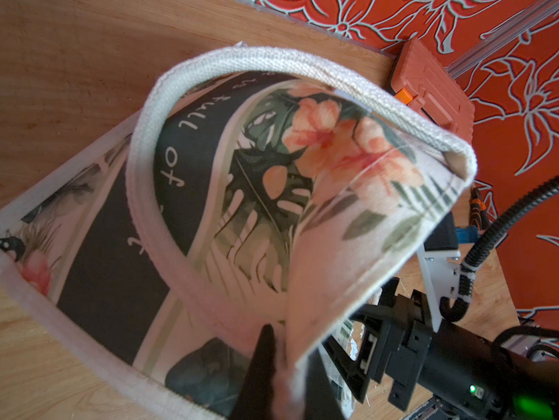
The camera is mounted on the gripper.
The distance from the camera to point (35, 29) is 27.8cm.
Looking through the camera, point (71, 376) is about 23.2cm away.
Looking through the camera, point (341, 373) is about 21.1cm away.
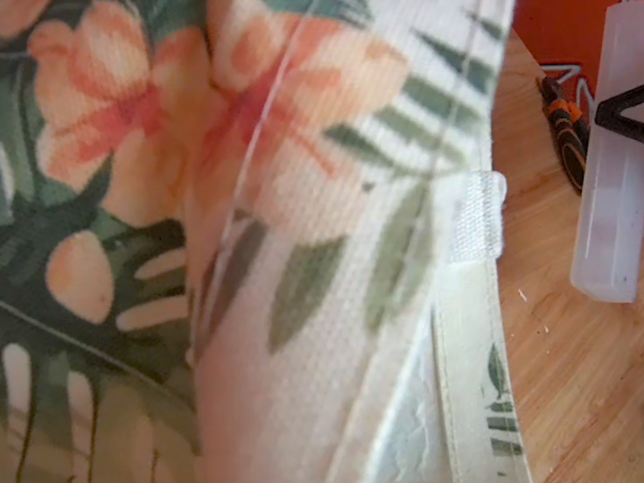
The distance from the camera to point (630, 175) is 47.0cm.
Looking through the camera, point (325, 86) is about 9.3cm away.
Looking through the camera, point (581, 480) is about 47.3cm away.
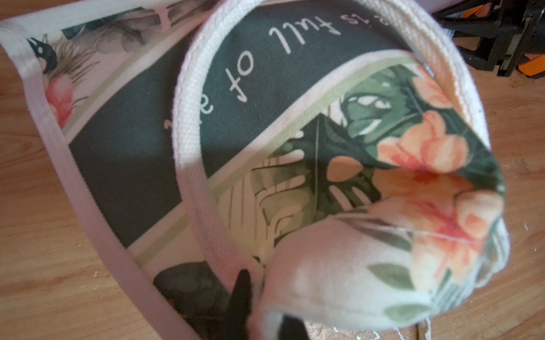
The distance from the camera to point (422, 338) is 31.1cm.
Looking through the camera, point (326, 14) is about 12.5cm away.
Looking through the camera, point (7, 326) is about 19.0cm away.
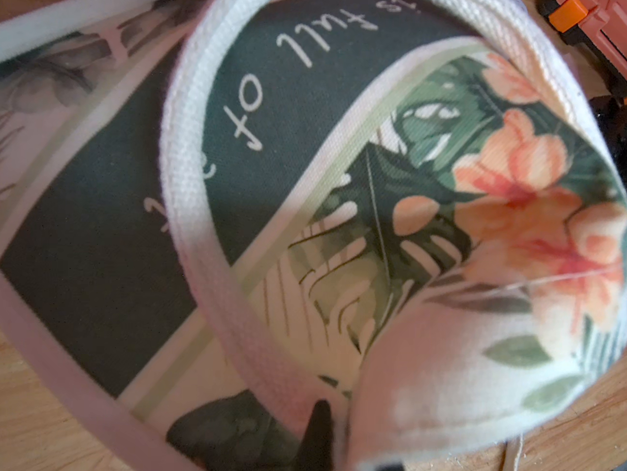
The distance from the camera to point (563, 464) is 34.0cm.
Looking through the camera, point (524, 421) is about 7.2cm away.
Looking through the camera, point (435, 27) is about 13.6cm away.
